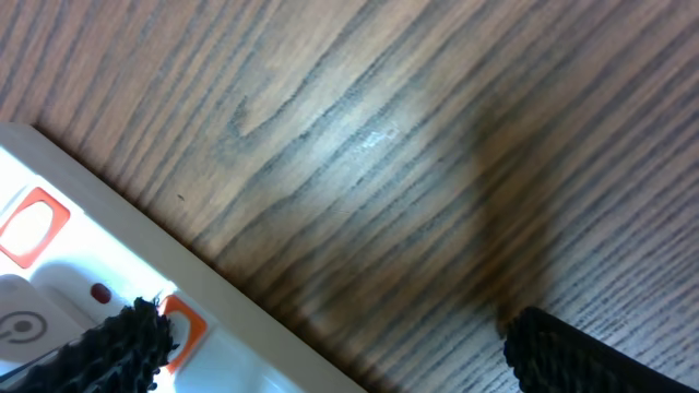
Let me know the depth of the orange-rimmed switch at 37,219.
106 mm
Lateral shift needed to align the end effector with the orange-rimmed switch at 37,219?
left 93 mm
in the cam frame, jaws up or down toward the orange-rimmed switch at 37,219
up
